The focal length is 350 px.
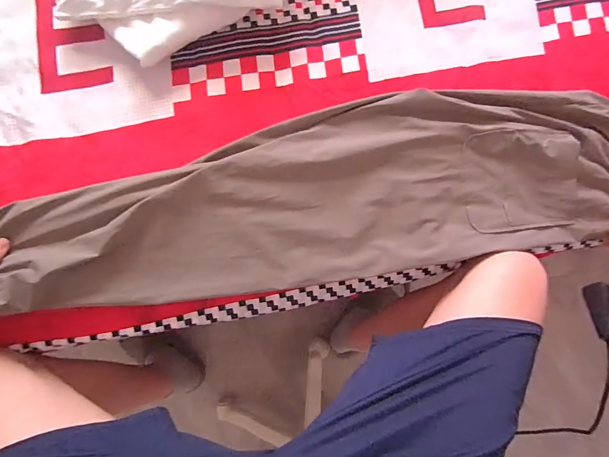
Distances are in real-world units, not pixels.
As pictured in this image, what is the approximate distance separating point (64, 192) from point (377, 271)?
1.550ft

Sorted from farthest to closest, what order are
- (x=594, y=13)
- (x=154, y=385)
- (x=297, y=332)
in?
(x=297, y=332), (x=154, y=385), (x=594, y=13)

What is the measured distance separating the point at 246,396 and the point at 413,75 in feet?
2.830

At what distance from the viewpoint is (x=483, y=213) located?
0.541m

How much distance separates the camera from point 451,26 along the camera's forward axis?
1.783ft

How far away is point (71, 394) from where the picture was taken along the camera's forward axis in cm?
51.5

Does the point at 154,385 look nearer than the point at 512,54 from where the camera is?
No

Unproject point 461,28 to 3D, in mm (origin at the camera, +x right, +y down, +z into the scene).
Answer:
(250, -322, 546)

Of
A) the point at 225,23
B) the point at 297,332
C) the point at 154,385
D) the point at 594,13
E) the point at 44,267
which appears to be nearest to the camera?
the point at 44,267

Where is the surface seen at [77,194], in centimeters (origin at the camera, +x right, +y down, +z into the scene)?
(-31.7, -4.9, 48.1)

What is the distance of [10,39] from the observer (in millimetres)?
499

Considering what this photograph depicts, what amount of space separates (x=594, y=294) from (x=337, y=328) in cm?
54.9

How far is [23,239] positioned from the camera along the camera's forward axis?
0.474 meters

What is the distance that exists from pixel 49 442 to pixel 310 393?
1.863ft

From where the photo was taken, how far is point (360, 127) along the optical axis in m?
0.507

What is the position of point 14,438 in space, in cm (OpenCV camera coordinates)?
(-34.8, 24.9, 43.1)

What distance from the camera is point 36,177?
505 mm

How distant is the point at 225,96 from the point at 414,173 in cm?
30.4

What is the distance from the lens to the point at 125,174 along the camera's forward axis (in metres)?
0.503

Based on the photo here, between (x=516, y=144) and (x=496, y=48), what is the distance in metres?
0.173

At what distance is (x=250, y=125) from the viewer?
21.12 inches

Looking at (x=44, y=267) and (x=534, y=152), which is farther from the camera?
(x=534, y=152)
